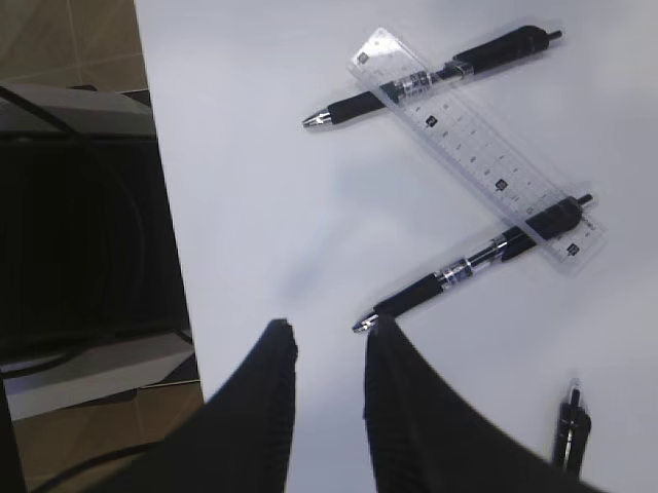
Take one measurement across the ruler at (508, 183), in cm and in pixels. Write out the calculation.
Actual span ≈ 17.1 cm
Edge pixels: (364, 44), (588, 259)
Span in the image = √((588 - 364)² + (259 - 44)²) = 310 px
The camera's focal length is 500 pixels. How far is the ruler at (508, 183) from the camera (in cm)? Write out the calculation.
Distance from the camera = focal length · actual span / span in the image = 500 · 17.1 / 310 = 27.6 cm
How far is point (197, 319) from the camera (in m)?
0.294
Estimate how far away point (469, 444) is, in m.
0.069
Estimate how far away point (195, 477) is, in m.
0.061
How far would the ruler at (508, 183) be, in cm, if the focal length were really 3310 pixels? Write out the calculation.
Distance from the camera = focal length · actual span / span in the image = 3310 · 17.1 / 310 = 182.6 cm
